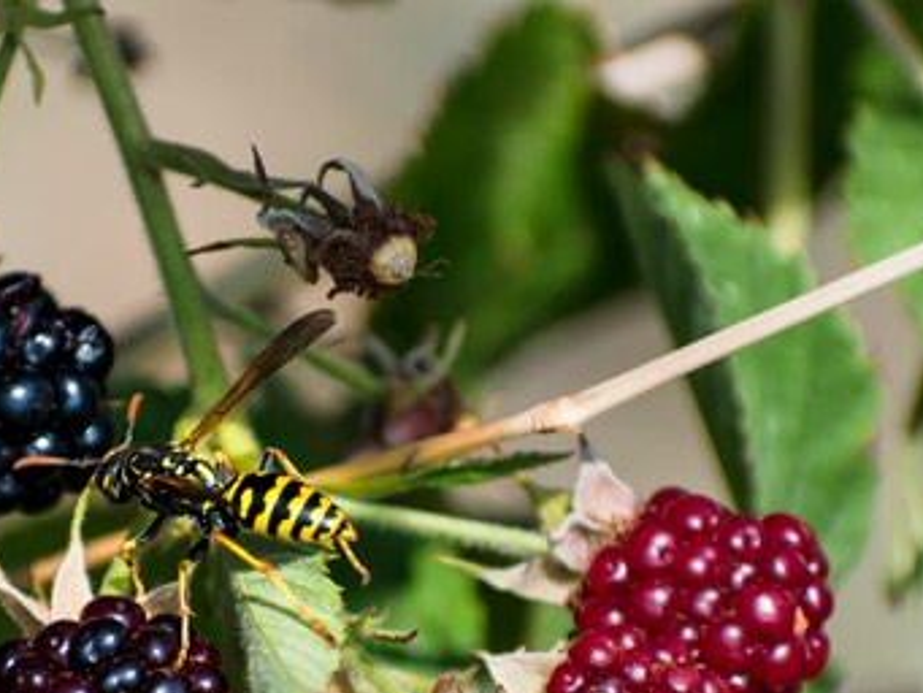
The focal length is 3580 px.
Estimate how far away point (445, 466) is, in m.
0.222
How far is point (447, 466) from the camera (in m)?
0.222
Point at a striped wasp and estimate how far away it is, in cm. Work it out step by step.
Location: (226, 485)
Edge pixels: (17, 464), (342, 510)
Apparent size = √((342 − 17)² + (510 − 464)²) = 328 px
Physical size ≈ 2.0 cm
Depth = focal length × physical size ÷ apparent size = 3580 × 2.0 ÷ 328 = 21.8 cm
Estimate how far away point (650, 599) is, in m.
0.215
